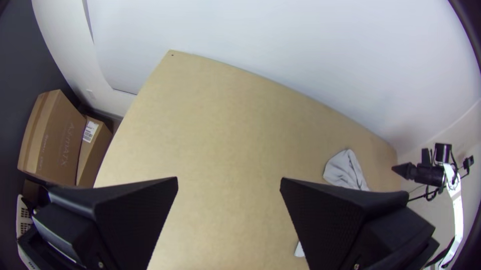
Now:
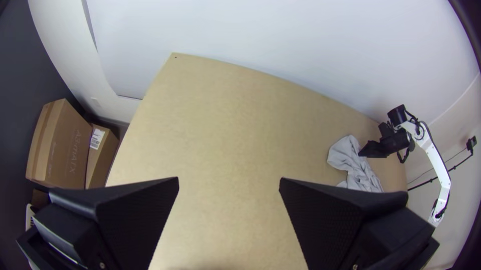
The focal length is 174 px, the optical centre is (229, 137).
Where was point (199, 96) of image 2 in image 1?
[194, 99]
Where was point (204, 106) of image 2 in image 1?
[198, 110]
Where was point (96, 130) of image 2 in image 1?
[90, 123]
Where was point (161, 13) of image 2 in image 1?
[160, 8]
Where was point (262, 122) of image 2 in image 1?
[259, 131]
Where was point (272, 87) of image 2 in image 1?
[272, 94]
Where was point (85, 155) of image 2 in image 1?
[78, 148]
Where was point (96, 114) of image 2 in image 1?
[91, 106]
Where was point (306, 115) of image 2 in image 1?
[305, 126]
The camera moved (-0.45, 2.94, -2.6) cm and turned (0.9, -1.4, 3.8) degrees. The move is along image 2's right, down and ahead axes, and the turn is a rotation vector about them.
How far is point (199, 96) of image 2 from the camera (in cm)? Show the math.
In image 1: (194, 99)
Lens distortion: small
Without the rotation = (194, 99) rotated by (-0.9, 1.4, -3.8) degrees = (196, 104)
Parallax in y = 104 - 96 = 8 px, too small to triangulate
Depth ≈ 47.9 cm
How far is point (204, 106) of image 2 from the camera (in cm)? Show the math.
In image 1: (198, 110)
Lens distortion: small
Without the rotation = (198, 110) rotated by (-0.9, 1.4, -3.8) degrees = (201, 115)
Parallax in y = 115 - 106 = 9 px, too small to triangulate
Depth ≈ 46.6 cm
